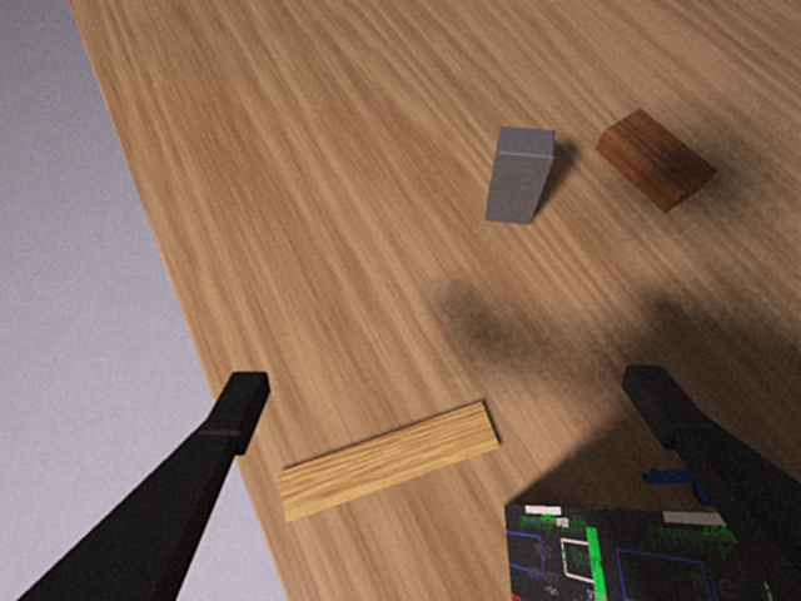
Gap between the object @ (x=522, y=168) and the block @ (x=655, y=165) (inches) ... 2.0
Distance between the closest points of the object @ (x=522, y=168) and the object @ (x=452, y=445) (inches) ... 4.0
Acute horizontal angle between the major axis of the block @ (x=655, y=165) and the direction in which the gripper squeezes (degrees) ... 57
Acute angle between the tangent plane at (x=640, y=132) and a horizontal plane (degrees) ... 0
